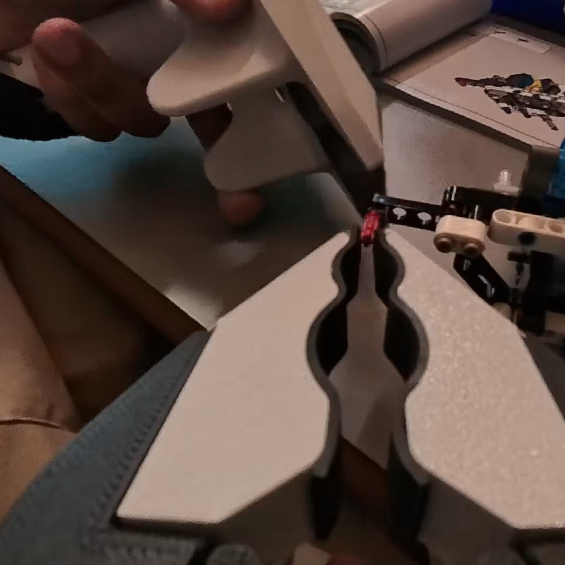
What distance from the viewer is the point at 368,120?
0.145 metres

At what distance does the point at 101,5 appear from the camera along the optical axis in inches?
8.19

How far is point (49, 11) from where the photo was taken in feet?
0.699

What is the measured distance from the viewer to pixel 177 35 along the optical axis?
0.199 metres

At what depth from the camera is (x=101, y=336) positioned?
24.3 cm

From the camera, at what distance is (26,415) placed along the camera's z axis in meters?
0.198

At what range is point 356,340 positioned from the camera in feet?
0.564

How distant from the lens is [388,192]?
0.224 m

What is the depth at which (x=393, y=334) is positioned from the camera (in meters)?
0.104
